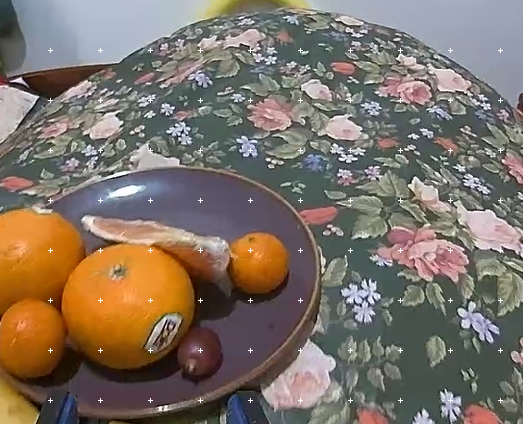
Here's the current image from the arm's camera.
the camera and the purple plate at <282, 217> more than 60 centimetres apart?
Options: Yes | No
No
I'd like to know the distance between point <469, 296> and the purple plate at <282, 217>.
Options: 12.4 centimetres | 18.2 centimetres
12.4 centimetres
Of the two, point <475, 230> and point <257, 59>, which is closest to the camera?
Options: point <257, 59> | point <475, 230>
point <475, 230>
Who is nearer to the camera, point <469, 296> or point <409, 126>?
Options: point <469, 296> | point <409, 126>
point <469, 296>
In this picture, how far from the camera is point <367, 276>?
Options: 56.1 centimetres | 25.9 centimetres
25.9 centimetres
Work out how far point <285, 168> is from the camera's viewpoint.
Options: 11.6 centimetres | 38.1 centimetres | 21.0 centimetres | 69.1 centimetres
38.1 centimetres
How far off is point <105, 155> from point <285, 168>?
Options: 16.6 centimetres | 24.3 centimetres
16.6 centimetres
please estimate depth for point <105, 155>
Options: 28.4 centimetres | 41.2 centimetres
41.2 centimetres
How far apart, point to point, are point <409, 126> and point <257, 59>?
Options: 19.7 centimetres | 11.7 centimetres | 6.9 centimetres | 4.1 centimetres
19.7 centimetres
